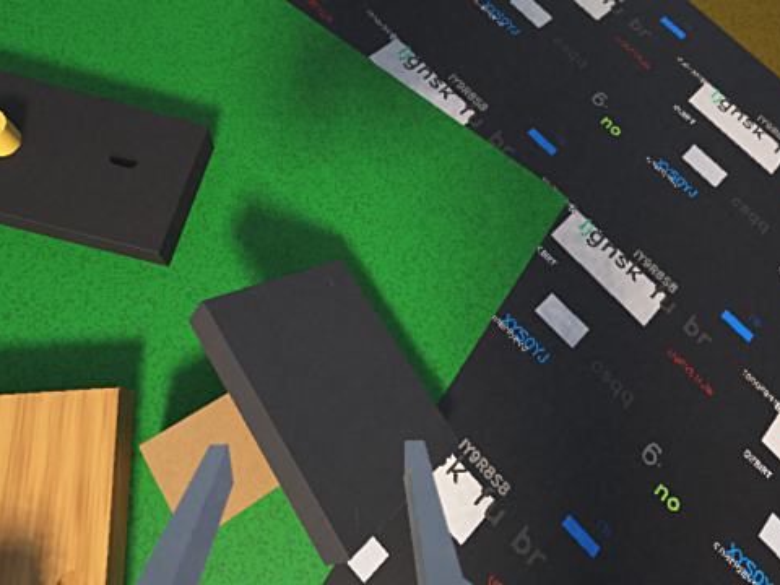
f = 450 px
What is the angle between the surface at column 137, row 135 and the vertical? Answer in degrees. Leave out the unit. 90
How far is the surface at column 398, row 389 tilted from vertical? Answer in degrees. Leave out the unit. 58
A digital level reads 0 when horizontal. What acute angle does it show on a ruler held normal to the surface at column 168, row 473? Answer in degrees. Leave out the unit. 90
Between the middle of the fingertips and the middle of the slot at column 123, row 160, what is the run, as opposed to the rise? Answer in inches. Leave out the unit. 8
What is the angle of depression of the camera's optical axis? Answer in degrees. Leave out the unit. 70
